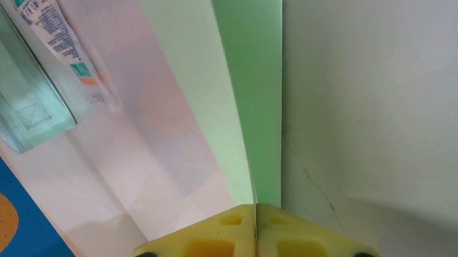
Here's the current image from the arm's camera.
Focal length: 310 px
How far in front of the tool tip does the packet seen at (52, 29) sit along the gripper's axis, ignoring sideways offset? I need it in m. 0.184 meters.
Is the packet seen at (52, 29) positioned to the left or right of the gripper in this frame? Left.
